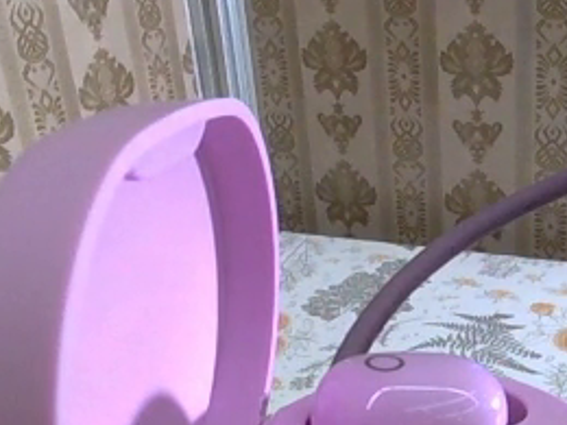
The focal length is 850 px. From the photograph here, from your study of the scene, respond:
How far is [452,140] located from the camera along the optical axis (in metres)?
0.80

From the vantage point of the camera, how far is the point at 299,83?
860 millimetres

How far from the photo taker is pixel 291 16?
0.84 meters

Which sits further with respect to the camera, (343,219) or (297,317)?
(343,219)

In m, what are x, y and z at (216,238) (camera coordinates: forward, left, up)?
(0.101, 0.007, -0.003)

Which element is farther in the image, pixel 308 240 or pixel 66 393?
pixel 308 240

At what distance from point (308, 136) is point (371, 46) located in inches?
4.68

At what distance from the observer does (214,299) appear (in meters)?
0.10

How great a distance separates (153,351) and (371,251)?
0.70 meters

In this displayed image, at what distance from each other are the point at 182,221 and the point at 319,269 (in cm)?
67.0

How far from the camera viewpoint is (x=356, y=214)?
87.9cm

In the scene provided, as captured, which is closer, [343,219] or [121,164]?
[121,164]

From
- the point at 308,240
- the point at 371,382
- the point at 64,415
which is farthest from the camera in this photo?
the point at 308,240

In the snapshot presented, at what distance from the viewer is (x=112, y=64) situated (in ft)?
2.53

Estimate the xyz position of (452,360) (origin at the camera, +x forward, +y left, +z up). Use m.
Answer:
(0.092, -0.019, -0.017)

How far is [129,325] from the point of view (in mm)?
83

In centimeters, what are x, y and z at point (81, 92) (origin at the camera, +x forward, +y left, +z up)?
(74.1, 16.2, 9.6)

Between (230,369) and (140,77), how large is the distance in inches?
28.42

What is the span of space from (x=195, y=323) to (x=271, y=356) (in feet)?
0.04

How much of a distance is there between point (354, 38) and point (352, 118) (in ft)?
0.26

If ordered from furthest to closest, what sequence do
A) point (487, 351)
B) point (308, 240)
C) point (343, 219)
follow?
point (343, 219)
point (308, 240)
point (487, 351)

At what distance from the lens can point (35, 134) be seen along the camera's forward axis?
70.3 centimetres

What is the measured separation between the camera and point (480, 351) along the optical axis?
592 mm
